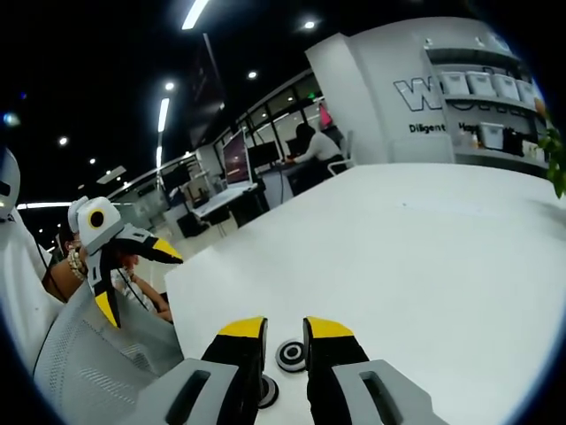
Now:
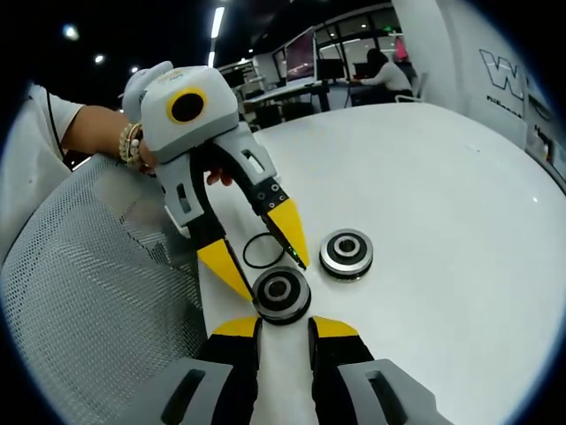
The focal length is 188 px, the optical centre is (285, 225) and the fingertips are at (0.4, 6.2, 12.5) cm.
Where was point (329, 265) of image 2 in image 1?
[283, 365]
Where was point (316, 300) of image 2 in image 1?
[282, 388]
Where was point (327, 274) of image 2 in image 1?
[284, 371]
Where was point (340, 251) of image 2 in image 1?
[289, 357]
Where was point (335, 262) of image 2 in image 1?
[286, 364]
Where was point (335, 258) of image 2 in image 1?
[286, 361]
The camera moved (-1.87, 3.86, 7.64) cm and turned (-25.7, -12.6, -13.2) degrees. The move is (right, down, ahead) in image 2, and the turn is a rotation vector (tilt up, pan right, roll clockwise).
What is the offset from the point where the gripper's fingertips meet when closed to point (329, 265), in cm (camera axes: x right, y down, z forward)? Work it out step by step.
Match in image 1: (283, 365)
Lens distortion: too large to triangulate
Depth ~ 13.2 cm
Right of the camera = (x - centre x) * depth / focal length = (329 - 285) * 13.2 / 188 = 3.1 cm
Down from the camera = (y - centre y) * depth / focal length = (265 - 225) * 13.2 / 188 = 2.8 cm
From the fingertips = (right, down, depth) - fingertips = (3.1, 2.8, 13.2) - (0.4, 6.2, 12.5) = (2.7, -3.4, 0.7) cm
If I closed now, would that point be between the fingertips? no
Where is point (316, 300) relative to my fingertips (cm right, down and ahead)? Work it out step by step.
Match in image 1: (282, 388)
Lens distortion: too large to triangulate
Depth ~ 13.2 cm
Right of the camera ~ 2.3 cm
Down from the camera ~ 5.6 cm
From the fingertips = (right, down, depth) - fingertips = (2.3, 5.6, 13.2) - (0.4, 6.2, 12.5) = (1.9, -0.6, 0.7) cm
If I closed now, would that point be between the fingertips? maybe
